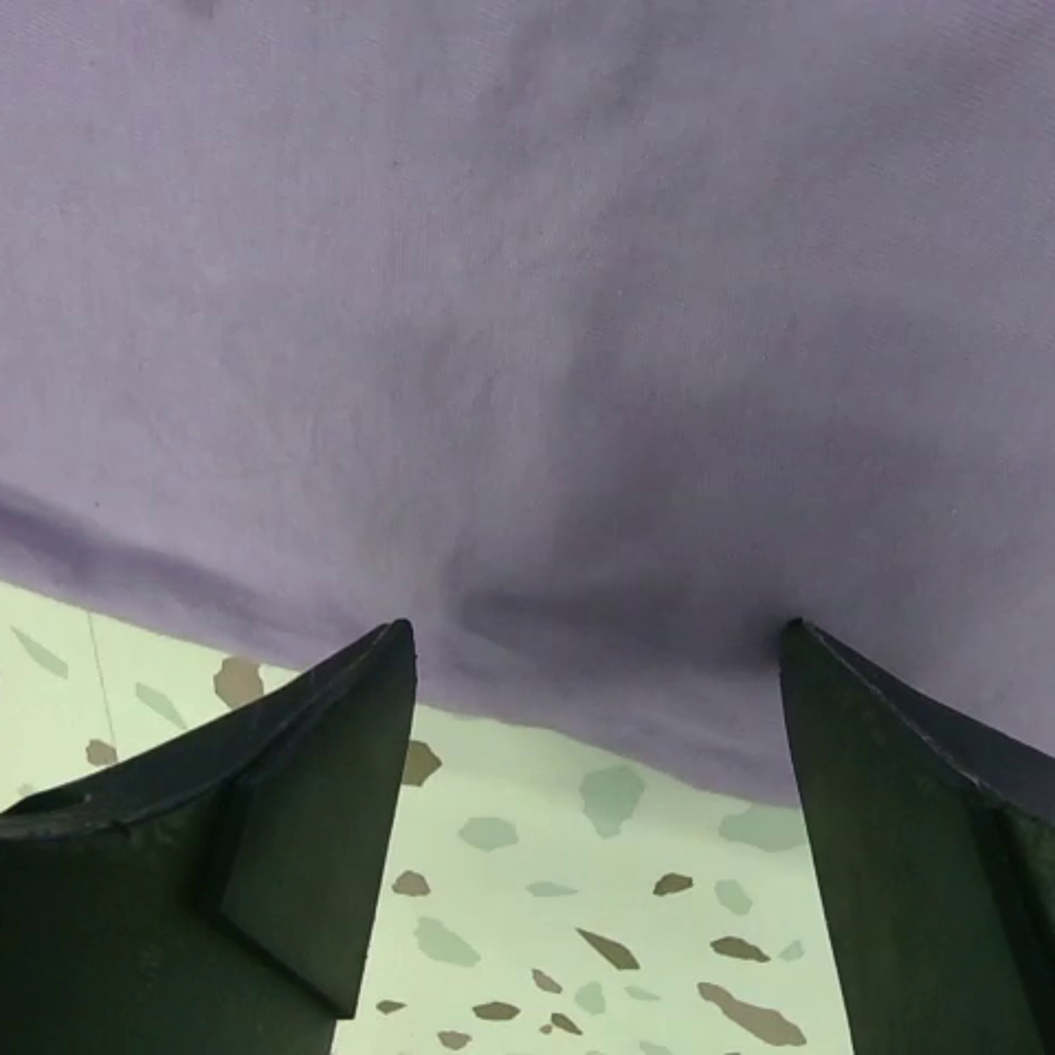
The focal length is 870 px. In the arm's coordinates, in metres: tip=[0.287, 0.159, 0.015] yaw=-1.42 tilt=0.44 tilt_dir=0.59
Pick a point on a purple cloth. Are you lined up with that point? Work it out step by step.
Purple cloth: pixel (609, 308)
Spot straight below the gripper: (605, 620)
Gap right in the picture ≈ 0.001 m
Gap up in the picture ≈ 0.056 m
Picture right, in the arm's axes = (cos(yaw), sin(yaw)) = (cos(-1.42), sin(-1.42)) = (0.150, -0.989)
Picture up, in the arm's axes = (-sin(yaw), cos(yaw)) = (0.989, 0.150)
Move = gap right × picture right + gap up × picture up = 0.001 × (0.150, -0.989) + 0.056 × (0.989, 0.150) = (0.056, 0.007) m
Goal = tip + move = (0.287, 0.159) + (0.056, 0.007) = (0.343, 0.166) m
Length of the move = √(0.056² + 0.007²) = 0.056 m
Lined up (within 0.02 m)? 0.056 ≥ 0.02, so no
